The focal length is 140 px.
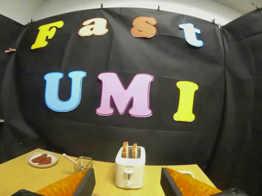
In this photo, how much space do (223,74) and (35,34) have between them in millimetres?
1636

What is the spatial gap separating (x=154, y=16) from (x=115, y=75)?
668 millimetres

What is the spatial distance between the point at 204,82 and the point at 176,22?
58.4 cm

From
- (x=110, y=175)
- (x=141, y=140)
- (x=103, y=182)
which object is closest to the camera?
(x=103, y=182)

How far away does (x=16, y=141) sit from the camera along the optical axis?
789 millimetres

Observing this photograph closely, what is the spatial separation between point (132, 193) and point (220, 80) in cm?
96.4

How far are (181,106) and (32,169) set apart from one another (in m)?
0.98

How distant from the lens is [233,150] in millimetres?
652

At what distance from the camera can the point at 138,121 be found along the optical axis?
796 millimetres

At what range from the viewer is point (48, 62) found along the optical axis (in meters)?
0.86

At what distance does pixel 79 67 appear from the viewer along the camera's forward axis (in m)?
0.85

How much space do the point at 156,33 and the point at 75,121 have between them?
34.81 inches

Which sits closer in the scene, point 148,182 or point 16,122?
point 148,182

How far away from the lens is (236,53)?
0.73 metres

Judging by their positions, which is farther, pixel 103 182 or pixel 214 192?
pixel 103 182

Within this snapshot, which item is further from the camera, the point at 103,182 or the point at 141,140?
the point at 141,140

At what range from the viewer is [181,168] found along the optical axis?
0.63 m

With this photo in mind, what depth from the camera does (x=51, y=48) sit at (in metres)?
0.88

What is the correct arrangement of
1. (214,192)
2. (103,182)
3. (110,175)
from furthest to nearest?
(110,175)
(103,182)
(214,192)

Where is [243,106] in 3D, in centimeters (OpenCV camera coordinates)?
(73.9, 2.8, 66.2)

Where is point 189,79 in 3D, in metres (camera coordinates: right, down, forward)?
(0.385, -0.151, 0.829)

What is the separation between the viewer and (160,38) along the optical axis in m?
0.87

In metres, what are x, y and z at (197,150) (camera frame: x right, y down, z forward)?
(0.457, 0.390, 0.780)
